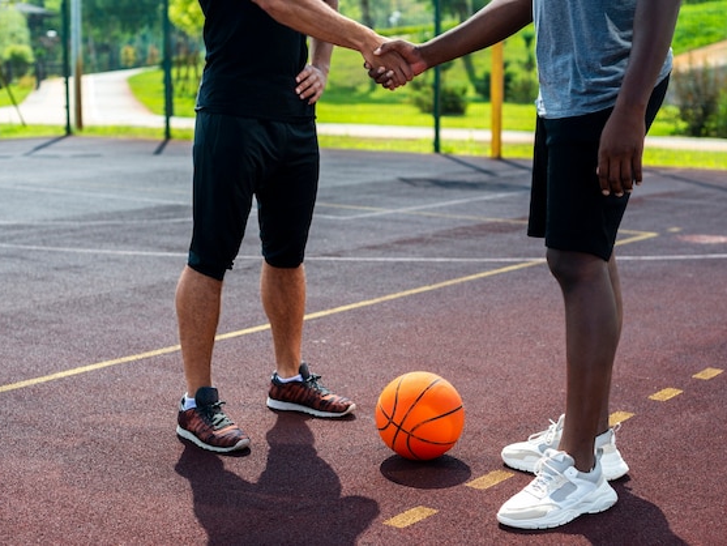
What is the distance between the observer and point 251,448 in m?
4.56

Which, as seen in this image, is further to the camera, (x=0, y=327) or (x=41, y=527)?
(x=0, y=327)

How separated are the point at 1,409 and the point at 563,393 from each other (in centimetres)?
250

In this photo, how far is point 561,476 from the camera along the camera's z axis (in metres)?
3.88

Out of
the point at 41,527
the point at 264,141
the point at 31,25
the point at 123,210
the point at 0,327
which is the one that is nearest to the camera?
the point at 41,527

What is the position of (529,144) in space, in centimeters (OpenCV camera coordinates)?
(321, -249, 2266)

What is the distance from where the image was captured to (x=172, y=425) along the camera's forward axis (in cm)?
485

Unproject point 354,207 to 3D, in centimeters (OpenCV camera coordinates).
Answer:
(-10, -72, 1274)

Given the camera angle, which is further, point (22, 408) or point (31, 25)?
point (31, 25)

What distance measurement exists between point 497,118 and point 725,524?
1610cm

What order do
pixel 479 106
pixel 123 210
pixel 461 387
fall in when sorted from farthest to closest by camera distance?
pixel 479 106 > pixel 123 210 > pixel 461 387

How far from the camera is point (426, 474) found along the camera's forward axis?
4.26 m

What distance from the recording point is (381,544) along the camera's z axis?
358 cm

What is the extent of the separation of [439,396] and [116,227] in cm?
716

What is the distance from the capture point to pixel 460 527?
3.73 metres

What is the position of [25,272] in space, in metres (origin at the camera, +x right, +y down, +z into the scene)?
(-2.48, 0.00, 8.61)

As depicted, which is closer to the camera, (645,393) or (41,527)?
(41,527)

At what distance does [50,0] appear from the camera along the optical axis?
1978 inches

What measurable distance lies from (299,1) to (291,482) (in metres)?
1.78

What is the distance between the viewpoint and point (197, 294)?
181 inches

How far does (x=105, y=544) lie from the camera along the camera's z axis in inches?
140

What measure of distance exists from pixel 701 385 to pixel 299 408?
75.8 inches

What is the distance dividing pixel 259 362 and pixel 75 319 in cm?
156
